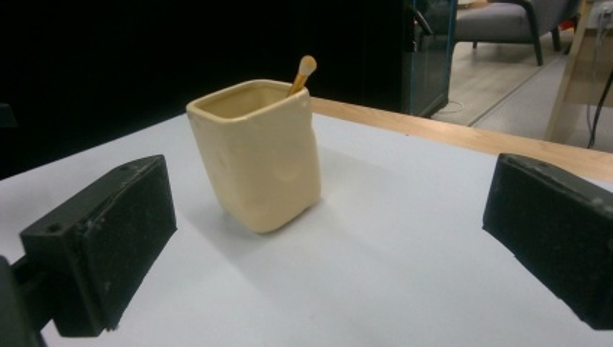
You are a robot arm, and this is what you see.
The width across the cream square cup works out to 9.8 centimeters.
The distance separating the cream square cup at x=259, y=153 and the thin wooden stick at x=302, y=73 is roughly 7.7 centimeters.
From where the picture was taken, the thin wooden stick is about 25.4 centimeters away.
